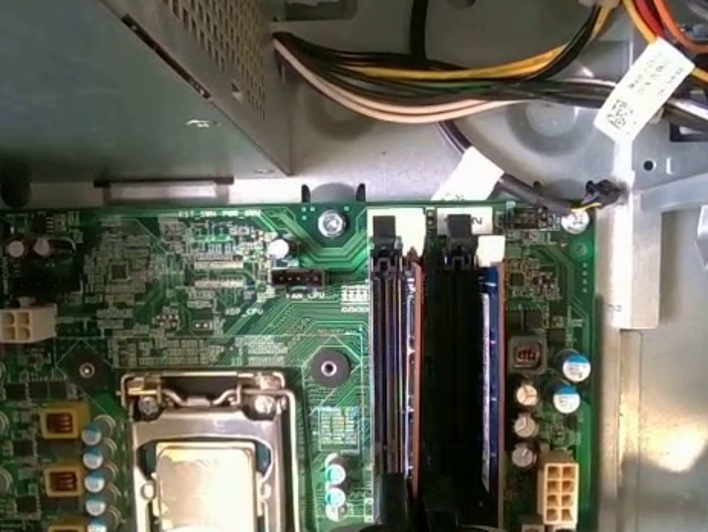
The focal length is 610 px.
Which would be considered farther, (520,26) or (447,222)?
(520,26)

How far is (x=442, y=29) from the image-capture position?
0.189 m

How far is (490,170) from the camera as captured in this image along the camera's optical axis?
0.591 feet

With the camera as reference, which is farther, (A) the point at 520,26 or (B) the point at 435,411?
(A) the point at 520,26

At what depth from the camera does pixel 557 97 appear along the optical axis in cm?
17.9

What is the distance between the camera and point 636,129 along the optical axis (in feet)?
0.513

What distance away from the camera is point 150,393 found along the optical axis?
0.181 m

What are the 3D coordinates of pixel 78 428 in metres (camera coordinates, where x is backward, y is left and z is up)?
(-0.180, 0.083, -0.049)

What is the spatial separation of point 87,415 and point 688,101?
0.641ft

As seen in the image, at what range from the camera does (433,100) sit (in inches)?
7.10

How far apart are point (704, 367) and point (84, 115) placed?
7.63 inches

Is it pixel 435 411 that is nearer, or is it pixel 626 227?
pixel 435 411

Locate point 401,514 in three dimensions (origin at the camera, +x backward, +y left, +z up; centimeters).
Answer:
(-13.1, -1.1, -5.5)

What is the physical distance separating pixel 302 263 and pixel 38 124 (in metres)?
0.084

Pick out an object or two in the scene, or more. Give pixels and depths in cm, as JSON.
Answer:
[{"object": "green motherboard", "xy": [230, 289], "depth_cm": 18.3}, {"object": "processor socket", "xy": [205, 489], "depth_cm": 18.0}, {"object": "metal power supply box", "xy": [77, 45], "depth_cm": 7.4}]

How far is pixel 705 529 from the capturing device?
195mm

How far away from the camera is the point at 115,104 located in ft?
0.333

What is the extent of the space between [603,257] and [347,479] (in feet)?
0.343
